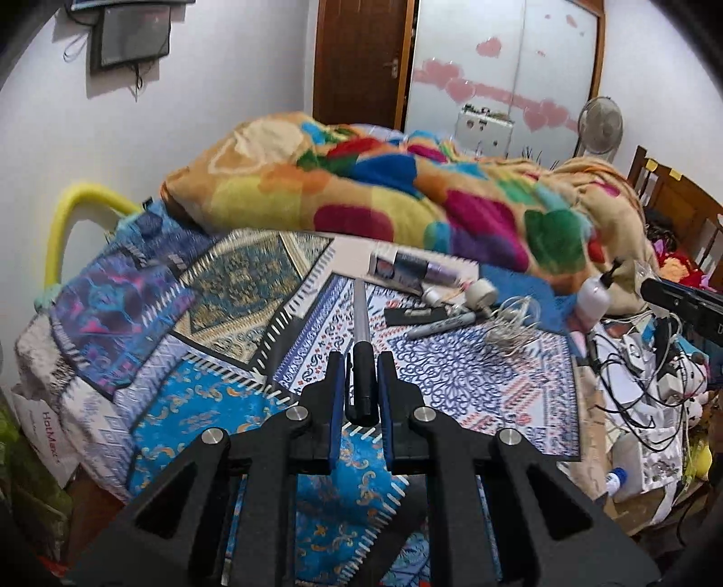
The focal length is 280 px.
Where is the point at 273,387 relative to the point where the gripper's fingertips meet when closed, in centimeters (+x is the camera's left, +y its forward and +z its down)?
(8.0, 10.2, 5.2)

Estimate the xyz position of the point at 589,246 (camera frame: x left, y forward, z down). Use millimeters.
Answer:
(-505, 459, -102)

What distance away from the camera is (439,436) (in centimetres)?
6.7

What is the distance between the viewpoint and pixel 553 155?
1.63 m

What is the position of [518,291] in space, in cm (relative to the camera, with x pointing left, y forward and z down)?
(-22.5, 35.5, -0.1)

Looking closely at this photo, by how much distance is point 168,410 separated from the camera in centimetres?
20.1

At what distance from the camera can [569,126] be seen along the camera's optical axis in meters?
1.43

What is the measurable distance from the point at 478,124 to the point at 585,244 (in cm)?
135.7

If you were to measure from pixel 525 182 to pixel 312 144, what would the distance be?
52.1 cm

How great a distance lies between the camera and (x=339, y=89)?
214.9cm

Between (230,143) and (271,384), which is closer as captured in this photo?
(271,384)

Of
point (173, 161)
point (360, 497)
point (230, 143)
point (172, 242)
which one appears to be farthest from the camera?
point (173, 161)

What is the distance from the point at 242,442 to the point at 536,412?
27.4cm

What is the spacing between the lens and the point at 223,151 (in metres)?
0.56

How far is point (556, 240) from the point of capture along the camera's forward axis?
42.2 centimetres

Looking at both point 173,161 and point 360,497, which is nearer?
point 360,497

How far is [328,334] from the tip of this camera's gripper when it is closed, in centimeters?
16.0

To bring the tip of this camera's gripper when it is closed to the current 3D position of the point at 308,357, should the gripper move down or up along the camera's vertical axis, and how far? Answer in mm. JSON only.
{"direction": "down", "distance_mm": 30}

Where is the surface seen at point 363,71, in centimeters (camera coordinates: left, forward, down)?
(-1.5, 198.2, -205.7)

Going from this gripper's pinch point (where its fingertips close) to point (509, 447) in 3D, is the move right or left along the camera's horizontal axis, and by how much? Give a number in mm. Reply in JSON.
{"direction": "right", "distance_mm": 40}

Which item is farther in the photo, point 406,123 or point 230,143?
point 406,123

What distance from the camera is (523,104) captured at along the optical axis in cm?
145.3

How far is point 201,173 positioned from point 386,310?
1.759 ft

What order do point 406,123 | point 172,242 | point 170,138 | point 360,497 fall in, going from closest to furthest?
point 360,497, point 172,242, point 170,138, point 406,123

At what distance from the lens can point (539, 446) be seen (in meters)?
0.20

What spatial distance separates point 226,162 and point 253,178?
130 millimetres

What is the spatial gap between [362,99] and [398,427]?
2.81m
